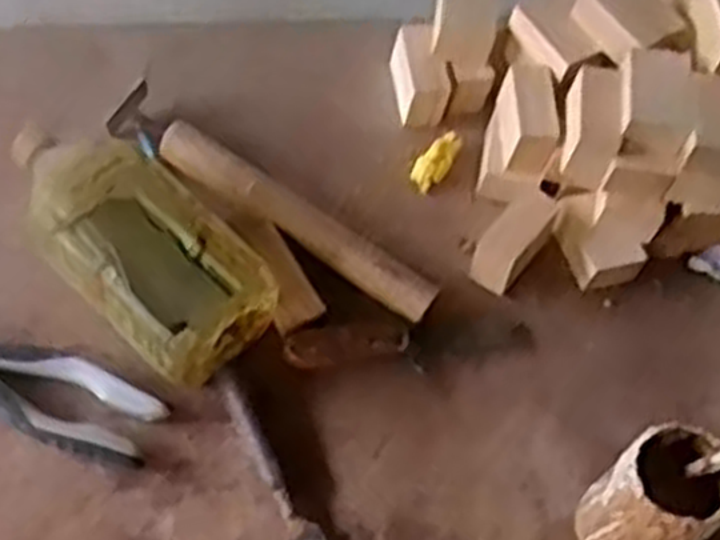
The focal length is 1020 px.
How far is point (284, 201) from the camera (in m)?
0.711
